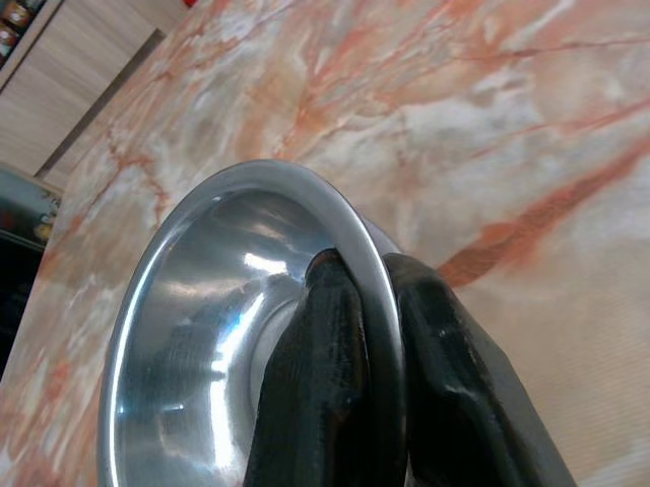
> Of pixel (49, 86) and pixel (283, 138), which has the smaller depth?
pixel (283, 138)
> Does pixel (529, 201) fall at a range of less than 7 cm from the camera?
no
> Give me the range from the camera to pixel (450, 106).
around 20.0 cm
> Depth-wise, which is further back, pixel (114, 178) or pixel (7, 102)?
pixel (7, 102)
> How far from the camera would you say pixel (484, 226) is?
around 15.7 cm
